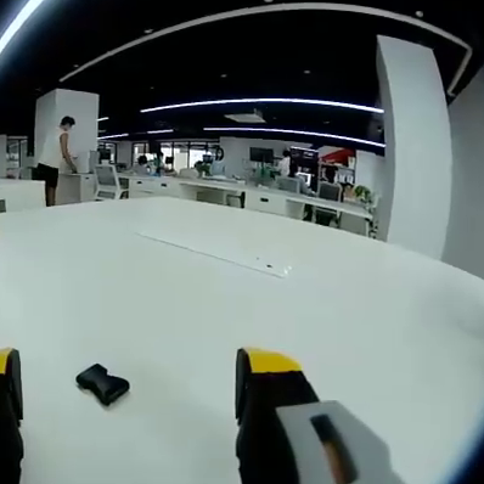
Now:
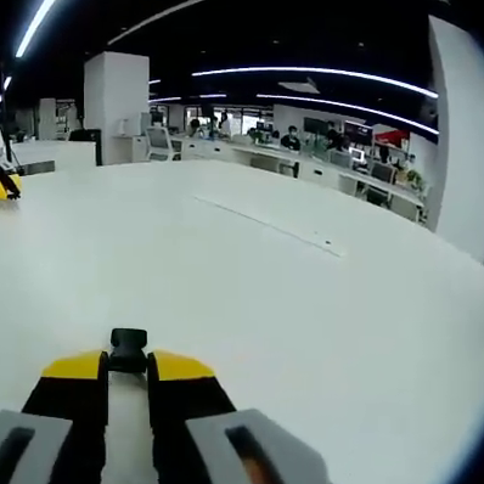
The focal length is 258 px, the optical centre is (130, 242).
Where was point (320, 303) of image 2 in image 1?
[266, 319]
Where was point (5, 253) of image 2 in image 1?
out of view
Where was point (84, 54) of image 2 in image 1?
[36, 90]
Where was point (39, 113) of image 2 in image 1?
out of view
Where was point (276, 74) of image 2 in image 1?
[223, 107]
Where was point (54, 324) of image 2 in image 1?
[27, 355]
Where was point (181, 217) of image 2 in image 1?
[132, 254]
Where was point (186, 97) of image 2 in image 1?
[134, 134]
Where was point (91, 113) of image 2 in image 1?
[41, 151]
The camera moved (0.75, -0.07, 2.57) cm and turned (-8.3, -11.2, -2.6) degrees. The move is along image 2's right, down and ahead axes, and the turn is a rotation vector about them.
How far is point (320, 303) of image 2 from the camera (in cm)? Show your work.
Same point in image 1: (266, 319)
Lens distortion: too large to triangulate
Depth ≈ 17.8 cm
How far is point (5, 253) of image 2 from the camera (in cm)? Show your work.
Same point in image 1: out of view, so can't triangulate
Depth ≈ 26.0 cm
